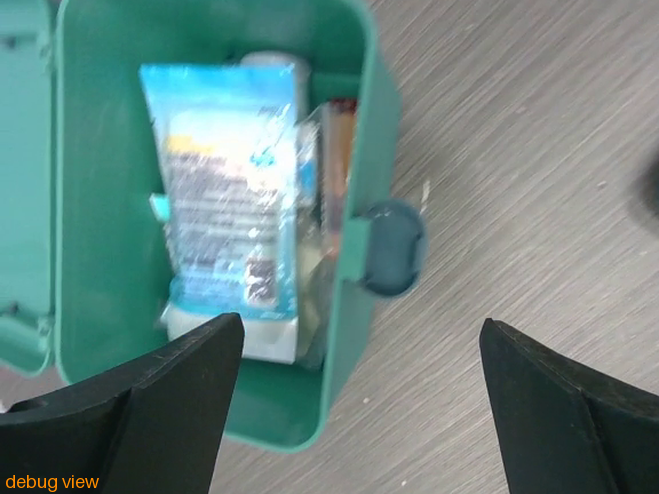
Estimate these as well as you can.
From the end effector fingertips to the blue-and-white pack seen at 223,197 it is 15.5 cm.
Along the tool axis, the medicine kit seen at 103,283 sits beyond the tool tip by 8.2 cm.
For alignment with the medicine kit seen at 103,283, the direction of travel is left.
